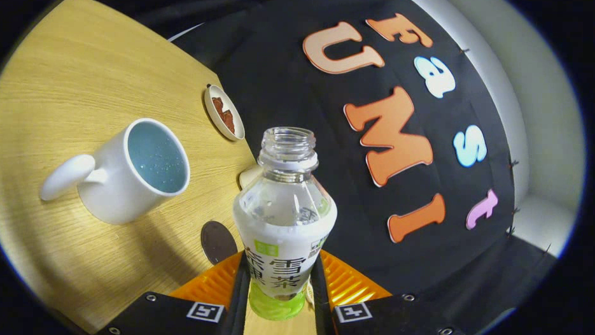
Estimate the camera's range to the uncapped bottle at (284,210). Somewhere near 9.3cm.
Which is the more faraway one, the point at (252,99) or the dark coaster at (217,242)? Looks like the point at (252,99).
How far apart, point to point, are the uncapped bottle at (284,210) and the dark coaster at (217,242)? About 27.9cm apart.
Next: the empty mug at (125,172) or the point at (205,313), which is closer to the camera? The point at (205,313) is the nearer one.
Tell me which of the point at (223,37) and the point at (147,92) is more distant from the lens. Farther: the point at (223,37)
Which is closer: the point at (231,109), the point at (357,252)? The point at (231,109) is closest.
does the camera sit more than 56cm from the point at (256,109)
Write 1 for yes and 0 for no. 1
distance from the empty mug at (125,172) to the point at (205,313)? Straight line: 11.1cm.
